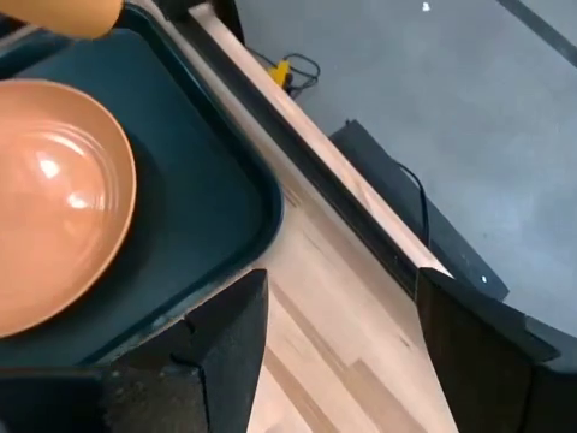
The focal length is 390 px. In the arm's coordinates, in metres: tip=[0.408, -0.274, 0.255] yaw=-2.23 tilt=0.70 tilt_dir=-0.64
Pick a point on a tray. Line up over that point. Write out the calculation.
Tray: pixel (208, 208)
Spot straight below the gripper: (324, 334)
Error right in the picture ≈ -0.113 m
Error up in the picture ≈ 0.116 m
Picture right, in the arm's axes = (cos(yaw), sin(yaw)) = (cos(-2.23), sin(-2.23)) = (-0.612, -0.790)
Picture up, in the arm's axes = (-sin(yaw), cos(yaw)) = (0.790, -0.612)
Move = error right × picture right + error up × picture up = -0.113 × (-0.612, -0.790) + 0.116 × (0.790, -0.612) = (0.161, 0.018) m
New position = tip + move = (0.408, -0.274) + (0.161, 0.018) = (0.569, -0.256) m
Distance to move = √(0.161² + 0.018²) = 0.162 m
Already lined up (within 0.02 m)? 0.162 ≥ 0.02, so no
